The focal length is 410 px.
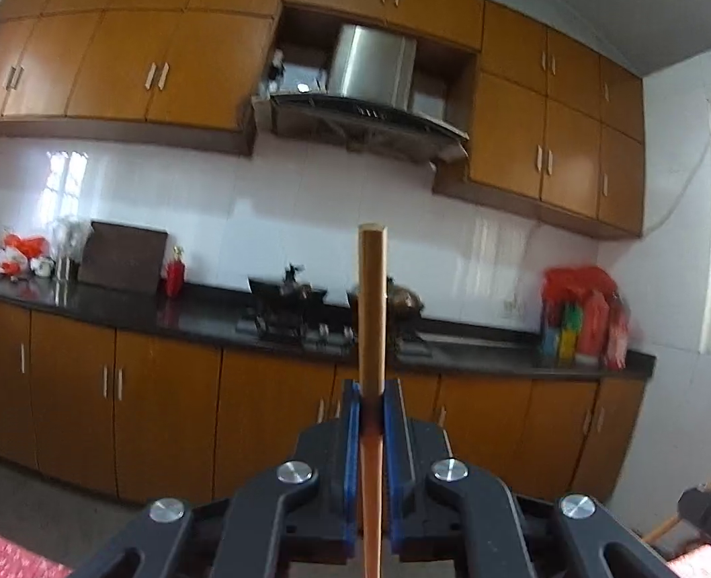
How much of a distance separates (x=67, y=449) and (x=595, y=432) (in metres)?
2.27

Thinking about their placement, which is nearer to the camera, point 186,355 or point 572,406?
point 186,355

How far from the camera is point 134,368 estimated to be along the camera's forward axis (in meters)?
1.25

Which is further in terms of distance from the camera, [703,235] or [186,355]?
[703,235]

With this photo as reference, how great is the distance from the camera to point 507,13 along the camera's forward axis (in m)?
1.64

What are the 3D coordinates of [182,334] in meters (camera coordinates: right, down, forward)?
(-0.576, 0.148, 1.287)

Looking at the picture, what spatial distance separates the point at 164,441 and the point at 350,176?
142.3 centimetres

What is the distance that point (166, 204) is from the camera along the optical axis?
179.4 cm

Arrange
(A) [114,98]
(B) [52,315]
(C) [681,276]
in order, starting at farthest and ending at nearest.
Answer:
1. (C) [681,276]
2. (A) [114,98]
3. (B) [52,315]

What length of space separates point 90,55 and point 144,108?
17.34 inches

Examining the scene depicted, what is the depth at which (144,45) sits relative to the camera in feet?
4.46

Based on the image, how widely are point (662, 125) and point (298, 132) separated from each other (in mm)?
1990

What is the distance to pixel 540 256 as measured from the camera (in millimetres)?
2157

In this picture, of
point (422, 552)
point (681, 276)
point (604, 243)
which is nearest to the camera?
point (422, 552)

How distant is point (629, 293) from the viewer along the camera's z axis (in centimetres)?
193.2

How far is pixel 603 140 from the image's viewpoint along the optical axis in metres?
1.78

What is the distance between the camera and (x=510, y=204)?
6.271 ft

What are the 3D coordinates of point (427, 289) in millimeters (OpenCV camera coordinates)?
(360, 3, 2043)

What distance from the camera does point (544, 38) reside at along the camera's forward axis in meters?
1.68

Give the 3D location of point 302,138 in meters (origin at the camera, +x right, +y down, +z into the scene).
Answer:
(-0.252, -0.705, 1.850)

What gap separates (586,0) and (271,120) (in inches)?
71.35

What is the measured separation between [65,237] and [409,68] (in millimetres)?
1768

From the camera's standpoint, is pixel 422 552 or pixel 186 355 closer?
pixel 422 552
